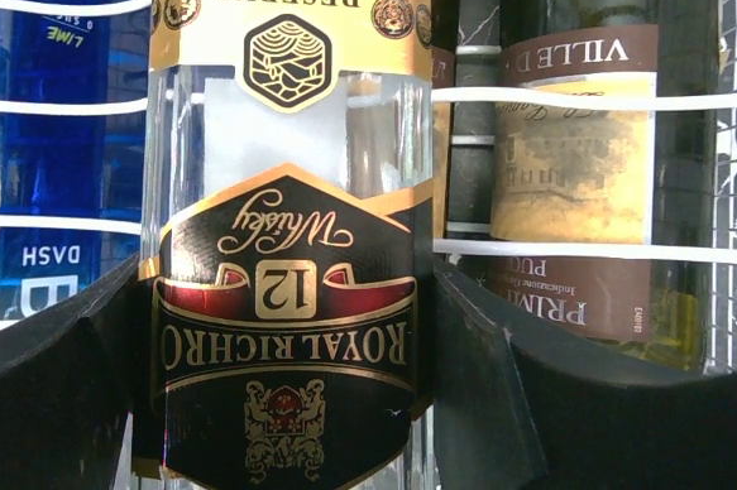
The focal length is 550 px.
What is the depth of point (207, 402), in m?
0.105
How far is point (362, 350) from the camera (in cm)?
10.8
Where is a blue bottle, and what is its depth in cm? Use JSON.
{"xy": [19, 162], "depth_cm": 25.3}
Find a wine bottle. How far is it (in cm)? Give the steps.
Position in the image: (287, 227)
Edges: (145, 182), (431, 190)
Span in pixels = sqrt((431 - 145)^2 + (190 - 182)^2) = 286 px
Actual span ≈ 6.1 cm
Depth = focal length * actual span / span in pixels = 550 * 6.1 / 286 = 11.7 cm
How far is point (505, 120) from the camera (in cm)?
20.4
